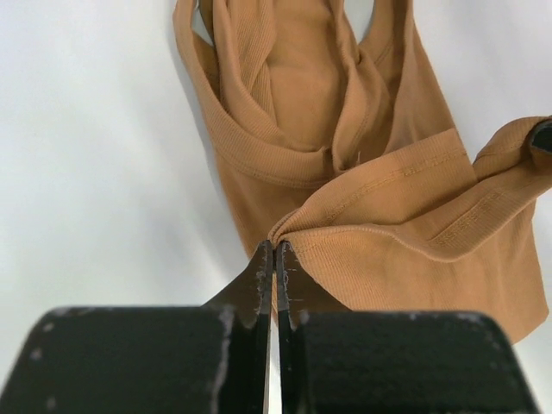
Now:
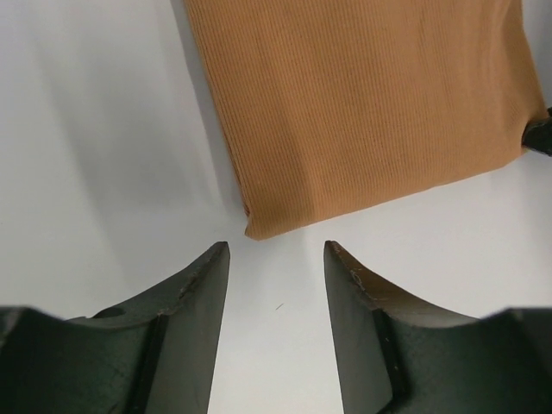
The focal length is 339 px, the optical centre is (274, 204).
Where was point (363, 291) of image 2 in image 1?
on the gripper
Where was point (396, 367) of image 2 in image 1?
on the gripper
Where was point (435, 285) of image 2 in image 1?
out of view
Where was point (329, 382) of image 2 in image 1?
out of view
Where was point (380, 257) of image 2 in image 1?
out of view
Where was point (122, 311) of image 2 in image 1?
on the gripper
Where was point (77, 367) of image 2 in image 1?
on the gripper
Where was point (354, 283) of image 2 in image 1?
on the gripper
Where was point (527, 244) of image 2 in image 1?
out of view
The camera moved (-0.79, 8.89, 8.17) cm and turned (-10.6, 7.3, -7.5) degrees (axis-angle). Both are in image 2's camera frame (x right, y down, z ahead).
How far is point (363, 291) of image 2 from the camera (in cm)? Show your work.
Same point in image 1: it moves with the camera, so can't triangulate
Depth ≈ 9.0 cm
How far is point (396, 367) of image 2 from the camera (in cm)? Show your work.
Same point in image 1: it moves with the camera, so can't triangulate
Depth ≈ 6.0 cm
